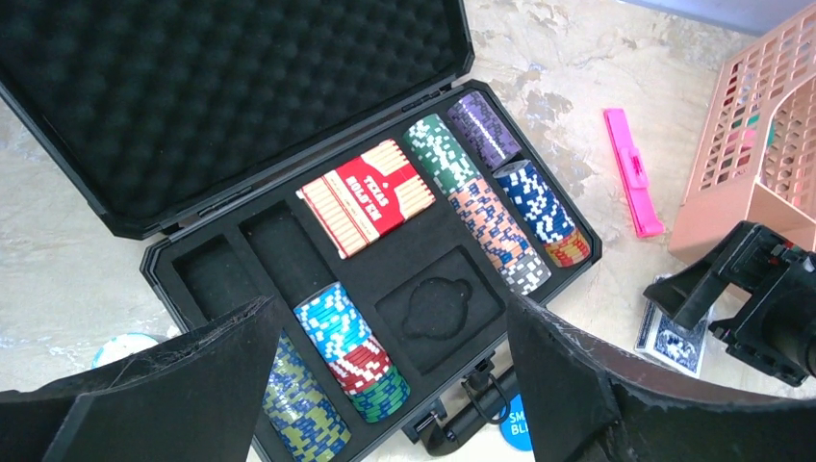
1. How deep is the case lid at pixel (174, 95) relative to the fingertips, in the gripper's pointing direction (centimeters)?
18.5 centimeters.
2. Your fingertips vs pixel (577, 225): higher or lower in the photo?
Lower.
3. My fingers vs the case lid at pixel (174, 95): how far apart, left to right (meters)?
Left 0.161 meters.
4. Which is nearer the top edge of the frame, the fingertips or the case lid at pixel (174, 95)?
The case lid at pixel (174, 95).
